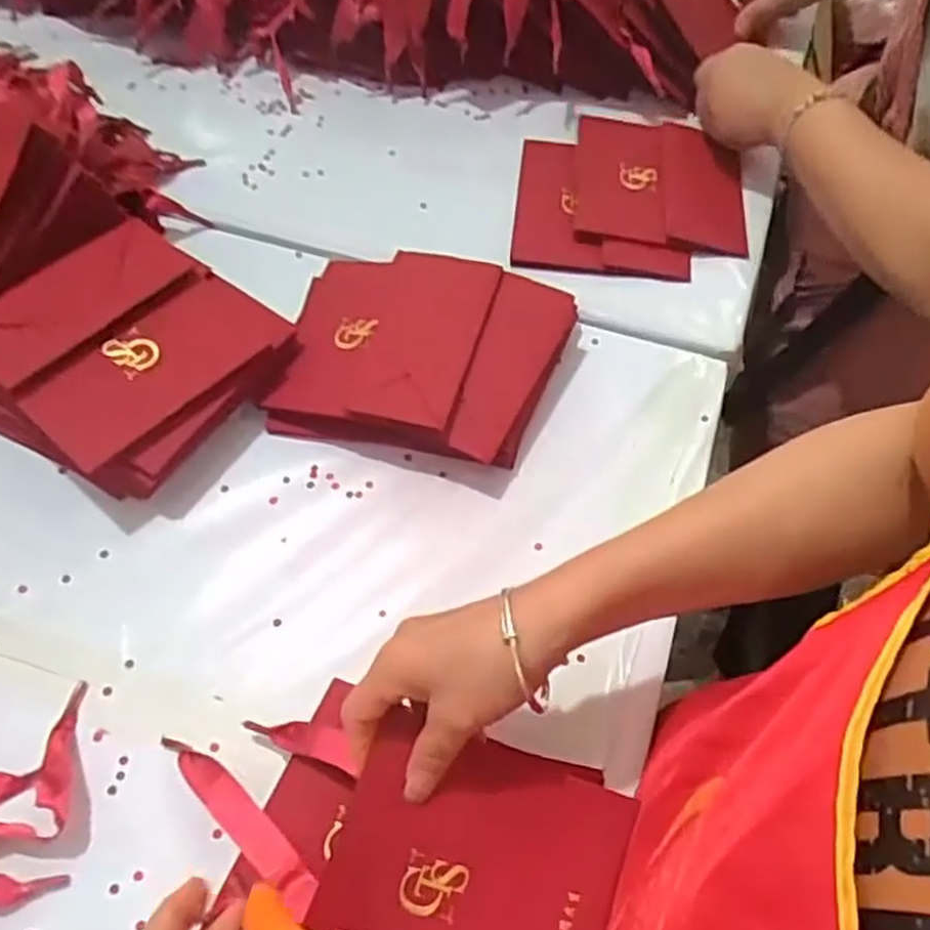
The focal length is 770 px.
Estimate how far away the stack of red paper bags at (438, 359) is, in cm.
52.5
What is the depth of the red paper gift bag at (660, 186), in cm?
62.0
